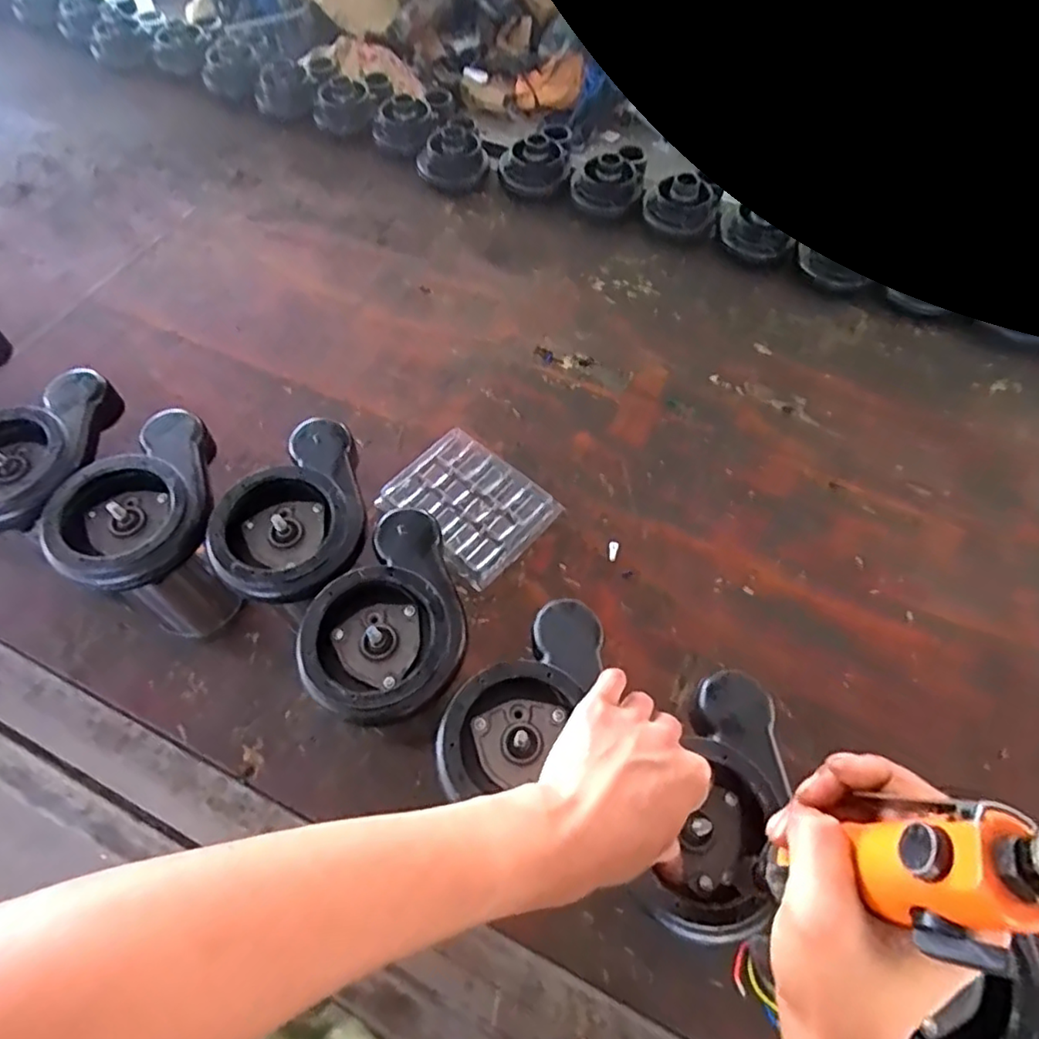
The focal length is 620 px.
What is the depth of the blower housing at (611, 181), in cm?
103.4
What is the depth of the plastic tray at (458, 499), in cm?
72.3
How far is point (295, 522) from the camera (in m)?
0.502
